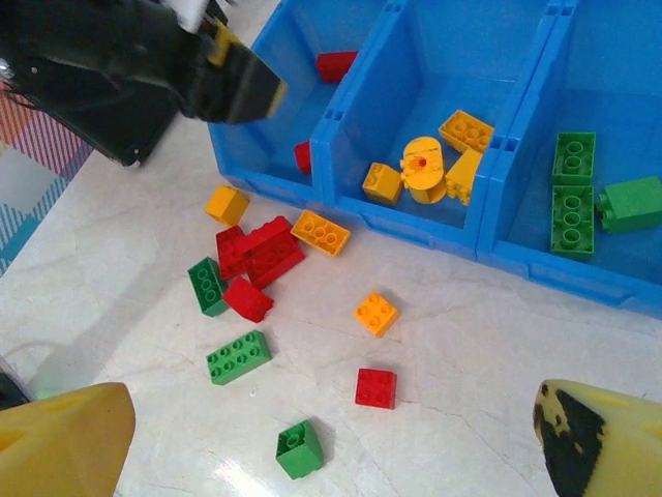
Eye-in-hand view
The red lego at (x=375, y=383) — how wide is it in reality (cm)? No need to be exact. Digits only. 3
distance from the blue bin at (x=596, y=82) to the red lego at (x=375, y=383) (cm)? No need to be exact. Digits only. 37
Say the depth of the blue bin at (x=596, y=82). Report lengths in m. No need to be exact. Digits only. 0.40
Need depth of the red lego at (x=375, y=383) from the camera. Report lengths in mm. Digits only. 361
